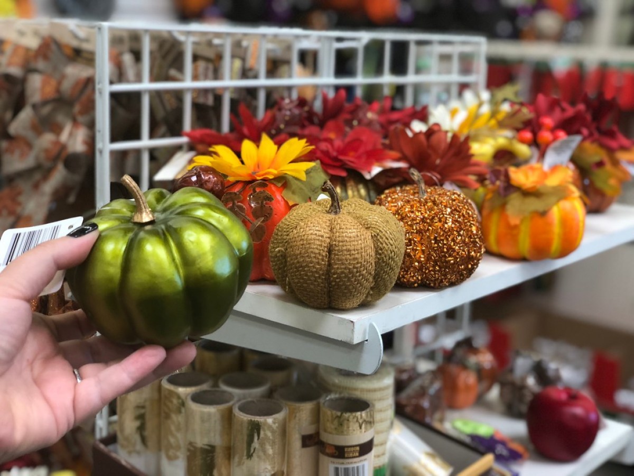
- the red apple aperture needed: 0.08 meters
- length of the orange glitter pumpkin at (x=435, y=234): 0.10 meters
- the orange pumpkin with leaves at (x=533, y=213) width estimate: 0.09 meters
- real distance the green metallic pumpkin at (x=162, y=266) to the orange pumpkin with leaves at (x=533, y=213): 0.39 meters
